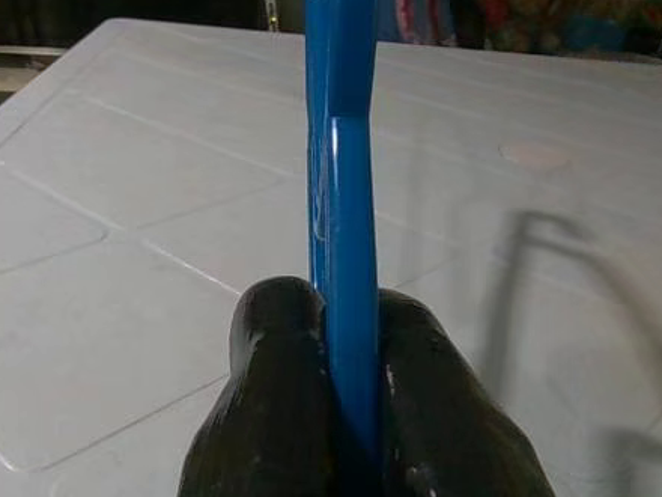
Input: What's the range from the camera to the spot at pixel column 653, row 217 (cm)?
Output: 36.2
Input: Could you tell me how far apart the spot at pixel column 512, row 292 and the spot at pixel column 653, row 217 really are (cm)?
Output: 14.4
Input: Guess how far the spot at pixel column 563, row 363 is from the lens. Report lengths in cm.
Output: 23.1
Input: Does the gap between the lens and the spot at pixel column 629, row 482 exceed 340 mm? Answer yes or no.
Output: no
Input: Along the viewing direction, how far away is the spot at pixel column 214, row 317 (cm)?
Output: 23.4
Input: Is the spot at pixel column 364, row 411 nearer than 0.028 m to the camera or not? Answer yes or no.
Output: no
